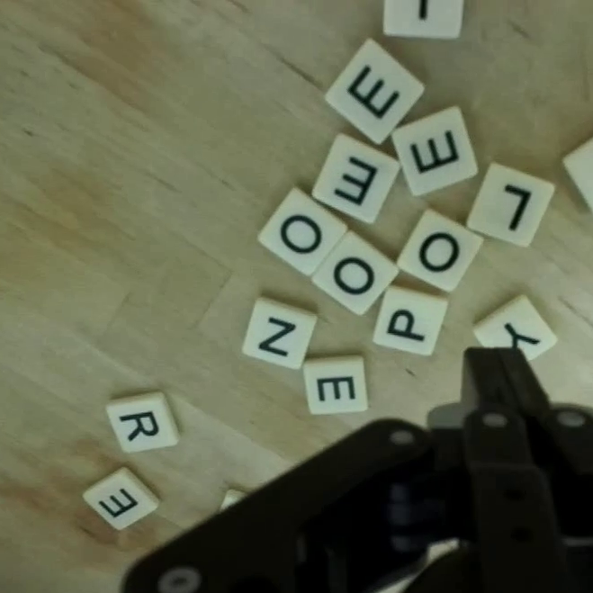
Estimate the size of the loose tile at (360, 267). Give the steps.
Actual span ~ 1.9 cm
Edge pixels: (336, 300), (375, 248)
Apparent span = sqrt((375 - 336)**2 + (300 - 248)**2) = 65 px
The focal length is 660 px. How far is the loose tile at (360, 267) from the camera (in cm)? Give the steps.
Distance = focal length * actual span / apparent span = 660 * 1.9 / 65 = 19.3 cm
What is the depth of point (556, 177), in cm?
17.9
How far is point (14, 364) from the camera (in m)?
0.206
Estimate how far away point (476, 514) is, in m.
0.092
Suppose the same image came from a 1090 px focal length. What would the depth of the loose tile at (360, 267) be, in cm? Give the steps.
Distance = focal length * actual span / apparent span = 1090 * 1.9 / 65 = 31.9 cm
